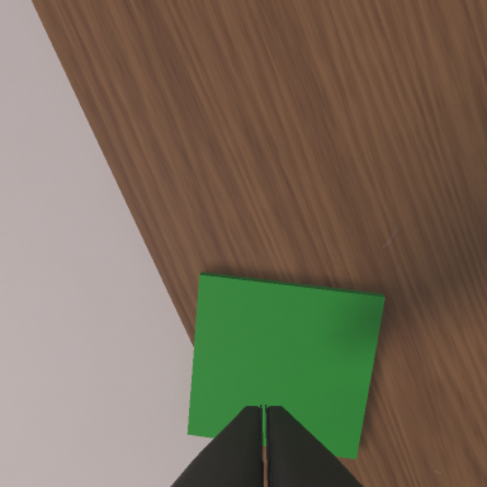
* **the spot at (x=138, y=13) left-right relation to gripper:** Left.
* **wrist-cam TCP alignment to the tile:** Right by 1 cm, up by 1 cm.
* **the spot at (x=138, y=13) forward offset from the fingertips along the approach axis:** 3 cm.
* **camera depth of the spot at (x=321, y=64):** 16 cm.
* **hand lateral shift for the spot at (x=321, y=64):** Right by 2 cm.
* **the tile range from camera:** 19 cm.
